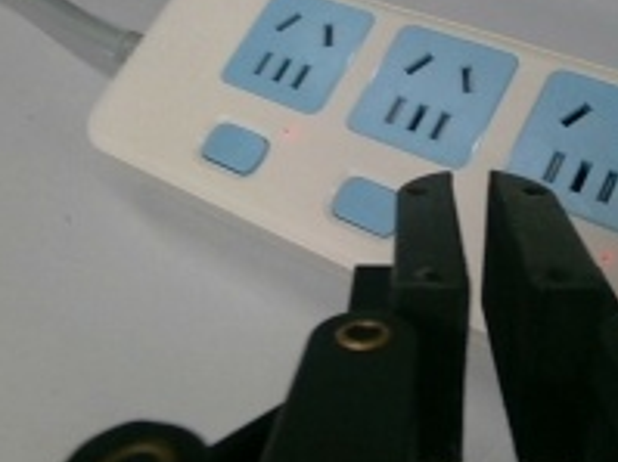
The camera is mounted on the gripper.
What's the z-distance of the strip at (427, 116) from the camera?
161mm
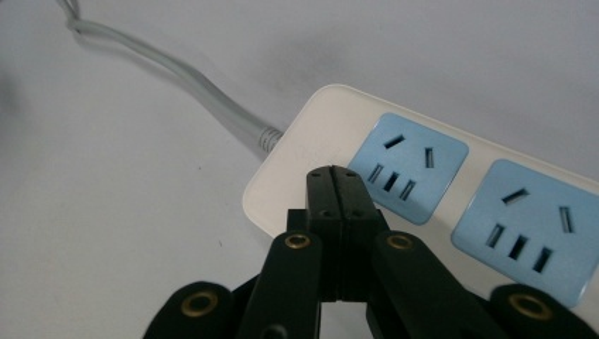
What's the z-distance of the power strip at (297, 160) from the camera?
122mm
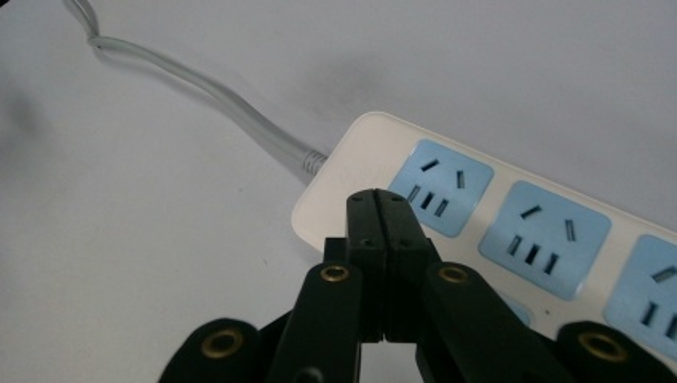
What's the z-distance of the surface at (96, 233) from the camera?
220mm
